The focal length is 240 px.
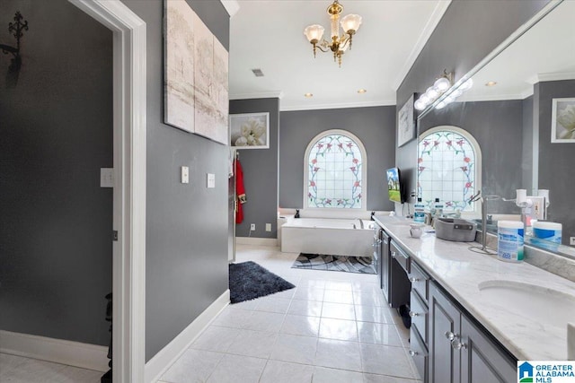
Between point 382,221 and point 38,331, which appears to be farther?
point 382,221

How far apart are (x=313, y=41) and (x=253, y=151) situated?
2675mm

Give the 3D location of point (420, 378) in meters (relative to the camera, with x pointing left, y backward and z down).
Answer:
(-0.81, -1.47, 1.15)

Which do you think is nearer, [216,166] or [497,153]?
[497,153]

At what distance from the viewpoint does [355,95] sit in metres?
4.48

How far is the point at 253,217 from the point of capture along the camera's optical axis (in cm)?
471

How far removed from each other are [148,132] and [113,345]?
1.17 m

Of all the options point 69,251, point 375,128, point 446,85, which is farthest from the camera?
point 375,128

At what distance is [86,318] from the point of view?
60.5 inches

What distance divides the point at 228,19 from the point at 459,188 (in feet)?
8.51

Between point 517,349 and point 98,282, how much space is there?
6.53 ft

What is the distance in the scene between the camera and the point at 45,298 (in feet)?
5.24

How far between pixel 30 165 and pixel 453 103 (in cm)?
322

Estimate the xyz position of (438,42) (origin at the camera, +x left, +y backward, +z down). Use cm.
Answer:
(-153, -243, -150)

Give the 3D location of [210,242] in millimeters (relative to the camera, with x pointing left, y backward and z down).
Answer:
(667, -2094, 445)

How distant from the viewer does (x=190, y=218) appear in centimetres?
179

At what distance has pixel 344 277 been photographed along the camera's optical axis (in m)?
3.14

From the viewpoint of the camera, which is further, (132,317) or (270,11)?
(270,11)

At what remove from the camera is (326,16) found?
2447 millimetres

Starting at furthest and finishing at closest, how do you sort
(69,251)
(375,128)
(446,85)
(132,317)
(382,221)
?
(375,128) > (382,221) > (446,85) > (69,251) > (132,317)

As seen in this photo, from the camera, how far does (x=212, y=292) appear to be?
213 cm

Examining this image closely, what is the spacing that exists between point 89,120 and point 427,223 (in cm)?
292

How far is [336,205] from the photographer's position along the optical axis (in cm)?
501
